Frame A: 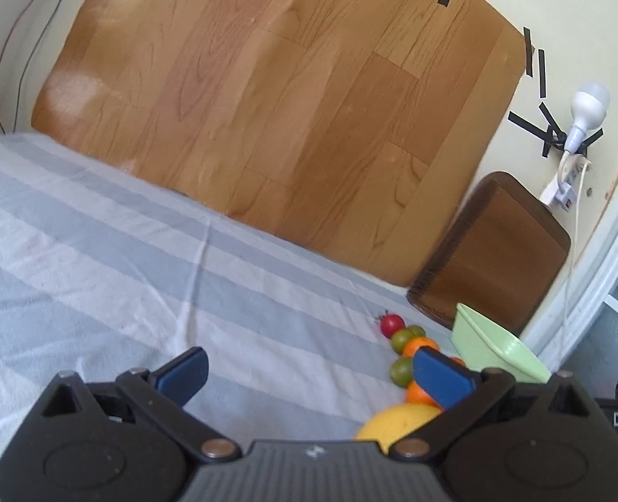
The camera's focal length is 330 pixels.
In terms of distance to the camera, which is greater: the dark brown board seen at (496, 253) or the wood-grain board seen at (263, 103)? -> dark brown board
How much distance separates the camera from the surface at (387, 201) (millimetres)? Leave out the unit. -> 546
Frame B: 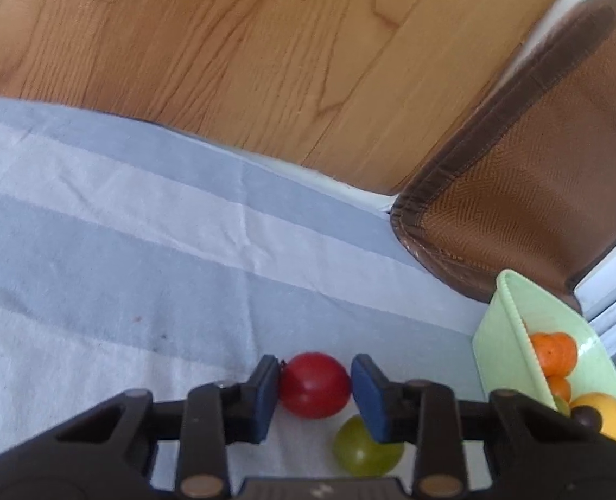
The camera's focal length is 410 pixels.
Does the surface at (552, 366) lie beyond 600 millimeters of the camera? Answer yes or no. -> no
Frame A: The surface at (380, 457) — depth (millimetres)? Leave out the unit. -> 53
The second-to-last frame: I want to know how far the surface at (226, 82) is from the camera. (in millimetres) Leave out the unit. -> 439
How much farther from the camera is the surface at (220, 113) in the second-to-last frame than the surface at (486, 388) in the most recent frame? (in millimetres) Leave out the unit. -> 215
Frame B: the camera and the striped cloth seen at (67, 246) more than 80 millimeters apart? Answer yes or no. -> yes
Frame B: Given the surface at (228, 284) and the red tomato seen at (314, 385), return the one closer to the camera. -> red tomato seen at (314, 385)
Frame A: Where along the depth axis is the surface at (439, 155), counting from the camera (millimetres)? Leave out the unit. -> 517
